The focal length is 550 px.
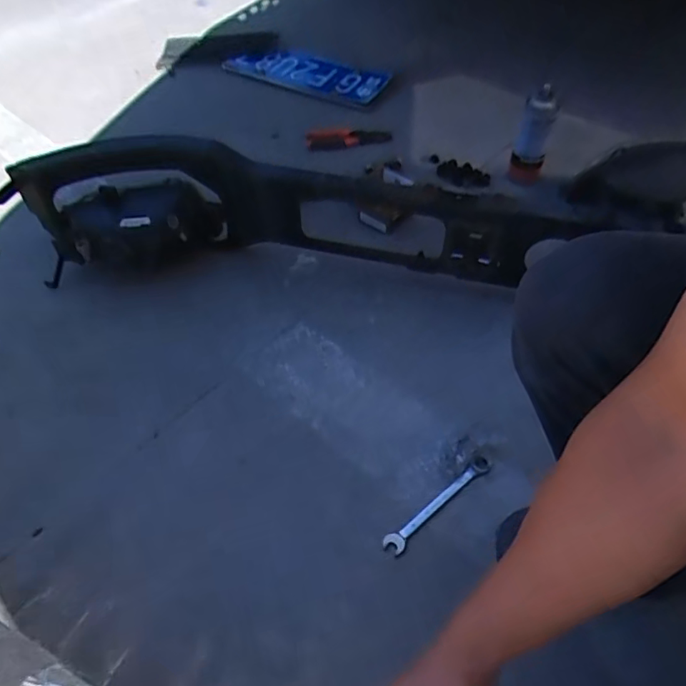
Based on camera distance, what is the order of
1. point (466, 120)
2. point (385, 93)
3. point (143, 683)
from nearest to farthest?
point (143, 683) → point (385, 93) → point (466, 120)

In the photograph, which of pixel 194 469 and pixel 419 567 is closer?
pixel 419 567

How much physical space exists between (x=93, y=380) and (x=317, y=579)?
0.461 metres

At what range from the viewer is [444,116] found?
1.404m

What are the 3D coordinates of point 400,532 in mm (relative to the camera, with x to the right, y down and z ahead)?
(72, 238, 688)

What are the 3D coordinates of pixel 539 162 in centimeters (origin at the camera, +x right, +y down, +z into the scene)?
(37.7, -34.7, 105.1)

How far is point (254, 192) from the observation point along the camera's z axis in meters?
0.923

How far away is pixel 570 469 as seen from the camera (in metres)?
0.353

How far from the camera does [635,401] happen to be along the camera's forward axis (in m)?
0.325

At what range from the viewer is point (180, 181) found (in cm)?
91.5

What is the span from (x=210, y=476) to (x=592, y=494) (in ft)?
1.761

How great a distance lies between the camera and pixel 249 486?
743mm

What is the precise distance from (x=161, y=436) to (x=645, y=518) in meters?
0.640

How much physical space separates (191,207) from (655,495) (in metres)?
0.830

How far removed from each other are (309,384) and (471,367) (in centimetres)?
24.8

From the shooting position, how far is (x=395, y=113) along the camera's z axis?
123.5cm

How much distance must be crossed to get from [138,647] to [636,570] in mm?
541

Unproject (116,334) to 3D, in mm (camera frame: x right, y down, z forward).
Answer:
(-368, -14, 887)

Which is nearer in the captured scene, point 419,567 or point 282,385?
point 419,567

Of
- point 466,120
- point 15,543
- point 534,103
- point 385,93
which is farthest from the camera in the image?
point 466,120

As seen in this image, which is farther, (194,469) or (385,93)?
(385,93)

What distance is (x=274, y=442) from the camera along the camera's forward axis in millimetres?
777

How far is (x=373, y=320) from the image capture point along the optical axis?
0.906m
